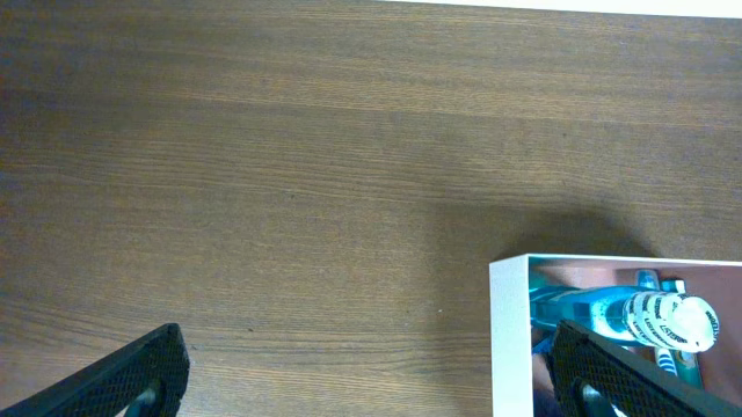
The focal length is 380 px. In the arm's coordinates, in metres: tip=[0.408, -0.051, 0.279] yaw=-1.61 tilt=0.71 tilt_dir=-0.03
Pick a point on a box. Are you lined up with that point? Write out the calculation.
Box: pixel (511, 351)
Where the gripper would land if it went straight down: (371, 315)
Error right in the picture ~ 0.116 m
Error up in the picture ~ -0.026 m
Picture right, in the arm's axes = (cos(yaw), sin(yaw)) = (cos(-1.61), sin(-1.61)) = (-0.039, -0.999)
Picture up, in the arm's axes = (-sin(yaw), cos(yaw)) = (0.999, -0.039)
Move = error right * picture right + error up * picture up = 0.116 * (-0.039, -0.999) + (-0.026) * (0.999, -0.039) = (-0.030, -0.115) m
Target = tip + move = (0.408, -0.051) + (-0.030, -0.115) = (0.378, -0.166) m
Distance to move = sqrt((-0.030)**2 + (-0.115)**2) = 0.119 m
Lined up (within 0.02 m)? 0.119 >= 0.02, so no
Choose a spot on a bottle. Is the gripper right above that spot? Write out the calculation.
Bottle: pixel (640, 316)
Where the gripper would land if it went straight down: (371, 315)
Error right in the picture ~ 0.163 m
Error up in the picture ~ 0.004 m
Picture right, in the arm's axes = (cos(yaw), sin(yaw)) = (cos(-1.61), sin(-1.61)) = (-0.039, -0.999)
Picture up, in the arm's axes = (-sin(yaw), cos(yaw)) = (0.999, -0.039)
Move = error right * picture right + error up * picture up = 0.163 * (-0.039, -0.999) + 0.004 * (0.999, -0.039) = (-0.002, -0.163) m
Target = tip + move = (0.408, -0.051) + (-0.002, -0.163) = (0.406, -0.214) m
Distance to move = sqrt((-0.002)**2 + (-0.163)**2) = 0.163 m
Lined up (within 0.02 m)? 0.163 >= 0.02, so no
